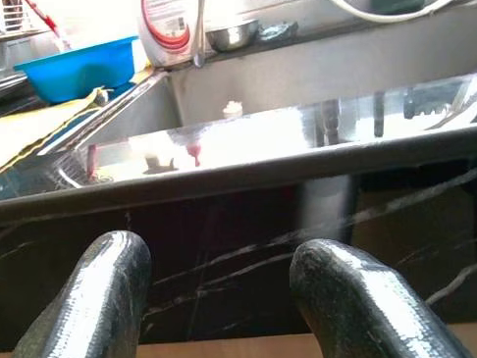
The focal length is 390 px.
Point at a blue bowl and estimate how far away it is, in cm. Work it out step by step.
Location: (63, 76)
Edges: (33, 84), (132, 61)
Size in the image = √((132 − 33)² + (84 − 61)²) = 102 px
Real size ≈ 13.4 cm
Depth = focal length × real size ÷ size in the image = 390 × 13.4 ÷ 102 = 51.2 cm
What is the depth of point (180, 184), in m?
0.182
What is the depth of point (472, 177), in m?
0.161
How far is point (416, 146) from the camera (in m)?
0.160
